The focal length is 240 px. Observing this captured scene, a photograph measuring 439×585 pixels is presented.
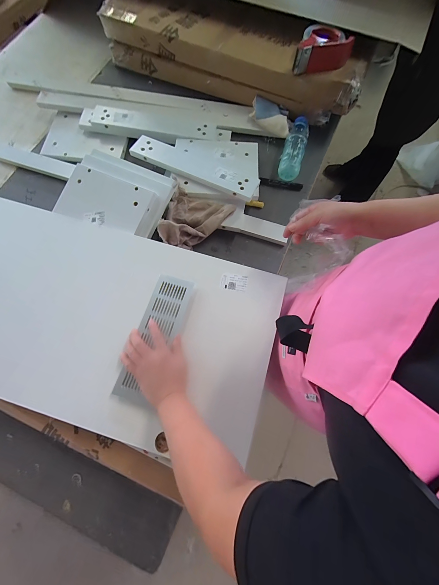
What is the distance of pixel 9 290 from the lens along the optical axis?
0.542m

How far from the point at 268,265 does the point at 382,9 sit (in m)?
0.774

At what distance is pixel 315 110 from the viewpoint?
713mm

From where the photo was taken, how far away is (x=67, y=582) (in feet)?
3.501

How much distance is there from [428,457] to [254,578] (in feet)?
0.541

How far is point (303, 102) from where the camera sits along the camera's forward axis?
69.6 cm

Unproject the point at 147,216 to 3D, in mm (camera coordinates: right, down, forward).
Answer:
(-173, -185, 580)

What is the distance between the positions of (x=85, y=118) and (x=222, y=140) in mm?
413

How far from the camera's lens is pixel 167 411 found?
0.408 metres

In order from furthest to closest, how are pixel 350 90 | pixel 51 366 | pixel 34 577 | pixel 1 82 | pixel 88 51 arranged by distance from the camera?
pixel 34 577 > pixel 88 51 > pixel 1 82 > pixel 350 90 > pixel 51 366

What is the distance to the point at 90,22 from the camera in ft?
2.931

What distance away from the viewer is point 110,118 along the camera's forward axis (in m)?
0.693

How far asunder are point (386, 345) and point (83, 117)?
0.942m

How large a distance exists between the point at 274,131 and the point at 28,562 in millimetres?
1921

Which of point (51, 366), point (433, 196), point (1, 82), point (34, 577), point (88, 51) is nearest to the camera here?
point (433, 196)

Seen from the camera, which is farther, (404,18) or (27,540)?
(27,540)

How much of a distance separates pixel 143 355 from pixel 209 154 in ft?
1.868

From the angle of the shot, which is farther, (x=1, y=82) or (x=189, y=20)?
(x=1, y=82)

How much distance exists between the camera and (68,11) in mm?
868

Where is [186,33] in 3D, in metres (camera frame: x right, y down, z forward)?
(-0.097, -0.764, 0.688)

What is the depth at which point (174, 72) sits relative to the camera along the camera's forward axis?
75.6 cm

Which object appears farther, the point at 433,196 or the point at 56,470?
the point at 56,470

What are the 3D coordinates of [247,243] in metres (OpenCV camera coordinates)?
(0.077, -0.137, 0.662)
